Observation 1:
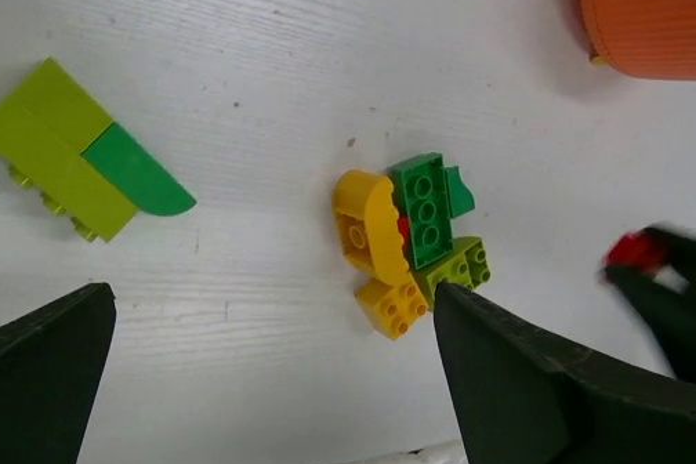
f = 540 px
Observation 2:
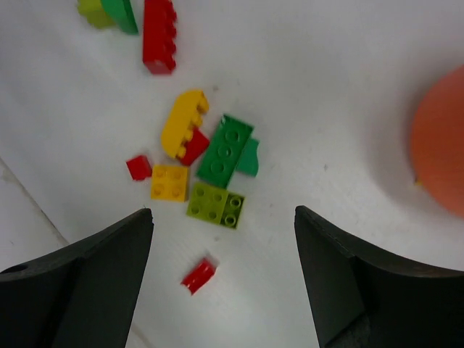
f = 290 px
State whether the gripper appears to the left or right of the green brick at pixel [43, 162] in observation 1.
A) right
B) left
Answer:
A) right
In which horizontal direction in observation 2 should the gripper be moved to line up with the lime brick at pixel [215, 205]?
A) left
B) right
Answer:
A) left
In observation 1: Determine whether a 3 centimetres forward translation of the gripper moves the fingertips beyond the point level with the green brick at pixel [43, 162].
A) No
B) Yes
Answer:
A) No
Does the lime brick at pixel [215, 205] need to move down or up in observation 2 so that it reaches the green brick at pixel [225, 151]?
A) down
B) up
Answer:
B) up
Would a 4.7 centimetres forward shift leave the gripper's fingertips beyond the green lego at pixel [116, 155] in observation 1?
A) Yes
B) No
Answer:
B) No
